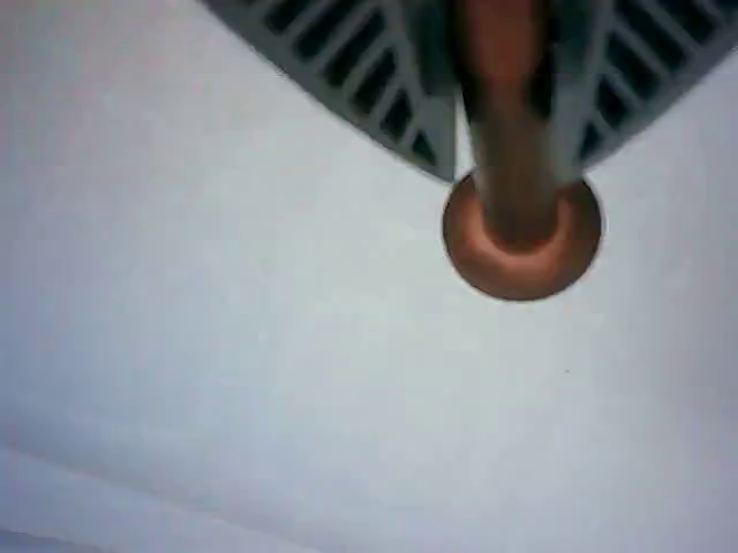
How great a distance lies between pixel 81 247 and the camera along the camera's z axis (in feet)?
0.934

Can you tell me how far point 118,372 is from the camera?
270mm

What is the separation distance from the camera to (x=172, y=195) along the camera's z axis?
28.4 centimetres

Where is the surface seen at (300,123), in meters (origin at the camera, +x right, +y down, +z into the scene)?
(-0.037, -0.083, 0.284)

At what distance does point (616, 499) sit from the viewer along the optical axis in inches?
9.26

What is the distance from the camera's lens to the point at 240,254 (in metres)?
0.275

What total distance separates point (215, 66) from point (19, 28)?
0.131 m

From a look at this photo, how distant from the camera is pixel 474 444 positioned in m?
0.246

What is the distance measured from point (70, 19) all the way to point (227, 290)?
0.196m

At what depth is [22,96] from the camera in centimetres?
30.6

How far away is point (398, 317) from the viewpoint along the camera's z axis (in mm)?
261

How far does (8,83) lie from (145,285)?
0.511ft

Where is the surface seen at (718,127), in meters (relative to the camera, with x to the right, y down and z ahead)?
(0.175, -0.074, 0.260)

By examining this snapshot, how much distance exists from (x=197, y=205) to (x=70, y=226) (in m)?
0.072
